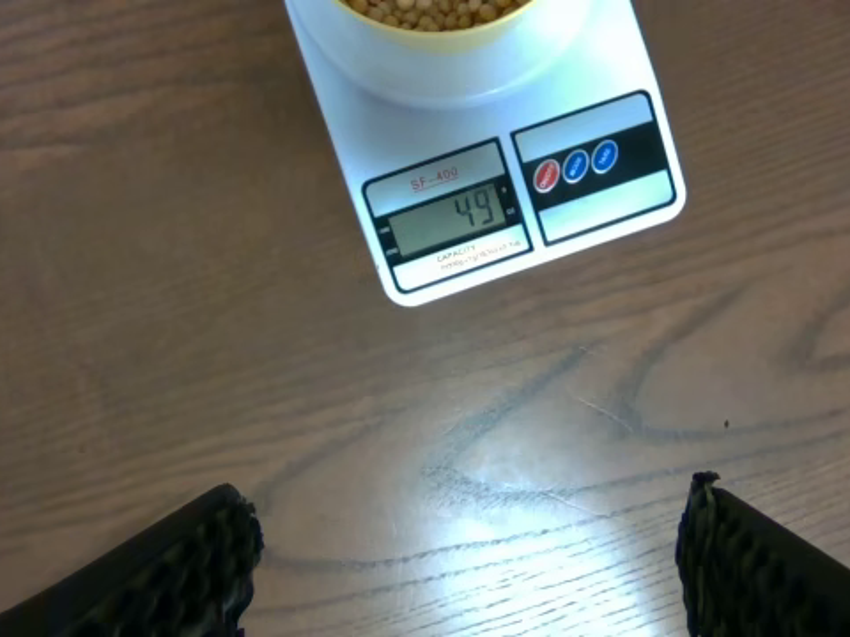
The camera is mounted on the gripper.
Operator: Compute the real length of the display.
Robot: 0.051 m
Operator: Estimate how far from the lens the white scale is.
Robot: 0.267 m
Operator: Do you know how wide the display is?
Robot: 0.021 m
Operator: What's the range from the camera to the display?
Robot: 0.271 m
